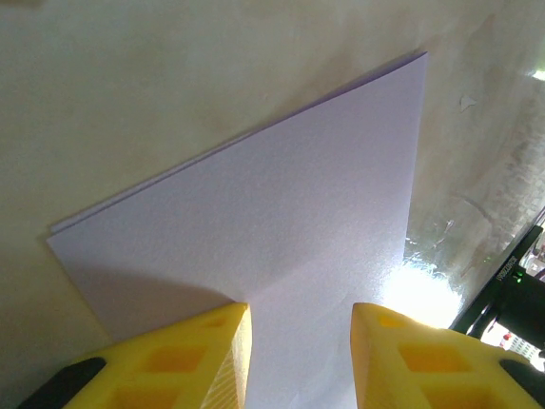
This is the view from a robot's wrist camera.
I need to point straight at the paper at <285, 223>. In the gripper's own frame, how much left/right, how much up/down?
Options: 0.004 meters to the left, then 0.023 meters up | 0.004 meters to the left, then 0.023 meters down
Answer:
0.004 meters to the left, then 0.023 meters up
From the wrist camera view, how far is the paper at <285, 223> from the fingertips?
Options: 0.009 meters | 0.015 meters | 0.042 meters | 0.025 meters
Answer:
0.025 meters
